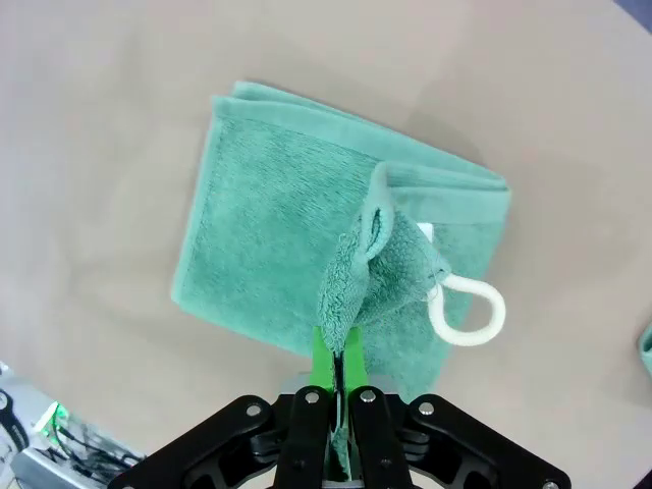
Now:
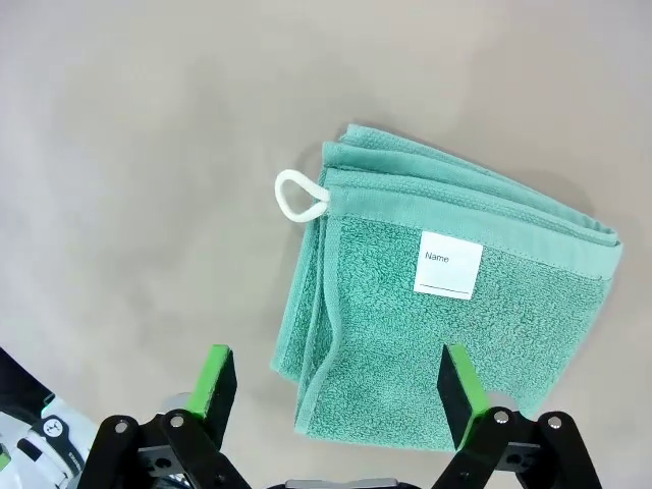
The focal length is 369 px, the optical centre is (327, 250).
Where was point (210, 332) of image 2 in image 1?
[128, 274]
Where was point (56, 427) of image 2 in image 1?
[2, 400]
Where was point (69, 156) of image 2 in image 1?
[22, 120]
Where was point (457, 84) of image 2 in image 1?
[332, 46]
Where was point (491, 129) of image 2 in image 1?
[361, 83]
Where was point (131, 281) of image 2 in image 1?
[65, 230]
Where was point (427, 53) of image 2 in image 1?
[308, 23]
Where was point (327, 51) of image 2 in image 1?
[228, 25]
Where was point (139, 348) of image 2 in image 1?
[70, 297]
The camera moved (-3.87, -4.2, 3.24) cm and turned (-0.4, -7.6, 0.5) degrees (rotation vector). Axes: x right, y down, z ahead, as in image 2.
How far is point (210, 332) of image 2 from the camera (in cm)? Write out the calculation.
Match in image 1: (128, 274)
Lens distortion: too large to triangulate
Estimated depth ≈ 26.0 cm
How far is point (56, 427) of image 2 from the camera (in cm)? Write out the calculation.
Match in image 1: (2, 400)
Lens distortion: too large to triangulate
Estimated depth ≈ 45.1 cm
